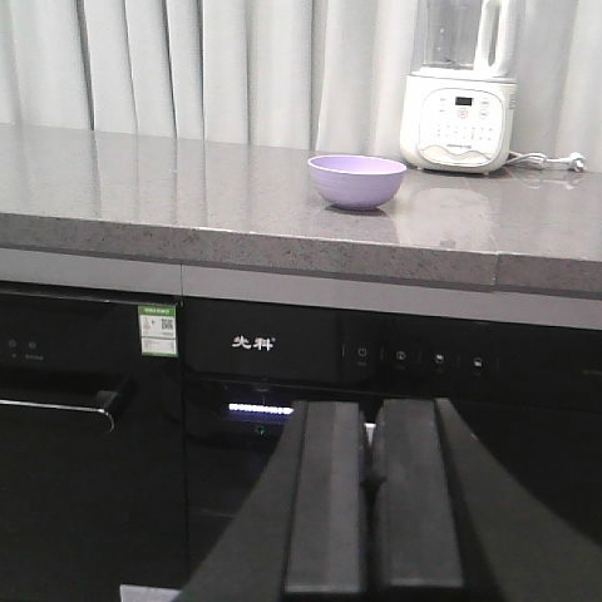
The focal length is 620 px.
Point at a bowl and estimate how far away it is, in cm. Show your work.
Pixel: (359, 181)
Edges: (314, 182), (401, 182)
Size in the image = 401 − 314 = 87 px
Actual size ≈ 11.4 cm
Distance = focal length × actual size / size in the image = 620 × 11.4 / 87 = 81.2 cm
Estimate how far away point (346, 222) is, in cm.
77.0
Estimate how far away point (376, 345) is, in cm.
75.3
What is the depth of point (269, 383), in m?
0.774
